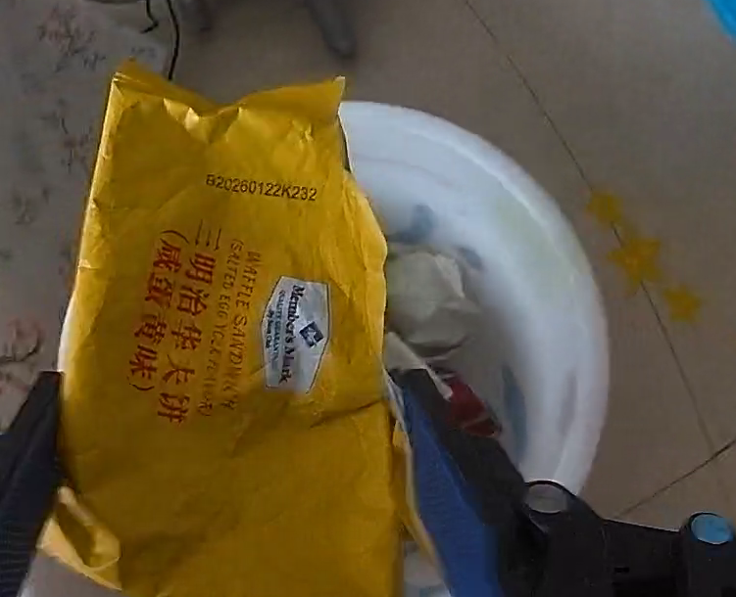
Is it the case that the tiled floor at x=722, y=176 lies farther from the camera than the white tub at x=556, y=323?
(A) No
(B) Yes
(B)
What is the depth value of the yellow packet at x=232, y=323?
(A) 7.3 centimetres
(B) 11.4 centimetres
(B)
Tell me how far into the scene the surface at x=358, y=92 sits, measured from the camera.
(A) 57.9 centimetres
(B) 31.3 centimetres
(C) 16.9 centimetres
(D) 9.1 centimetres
(A)
